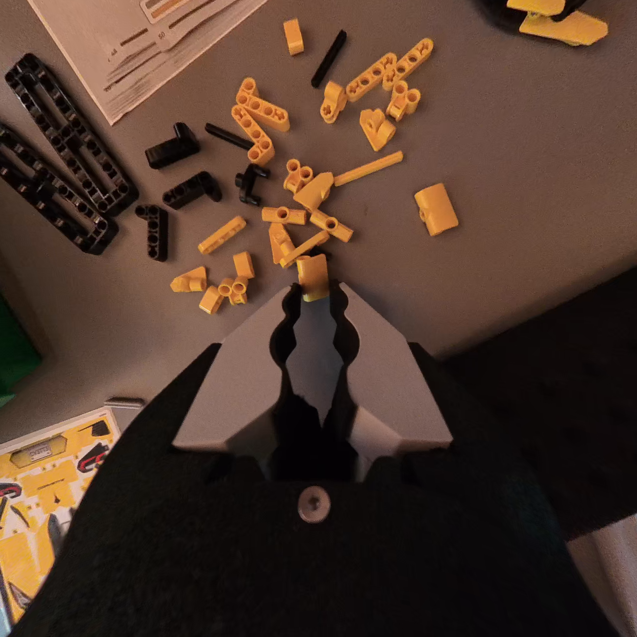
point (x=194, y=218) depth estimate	16.0 centimetres
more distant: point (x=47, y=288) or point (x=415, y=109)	point (x=47, y=288)
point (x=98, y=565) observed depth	4.4 centimetres
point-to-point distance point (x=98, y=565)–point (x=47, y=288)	19.3 centimetres
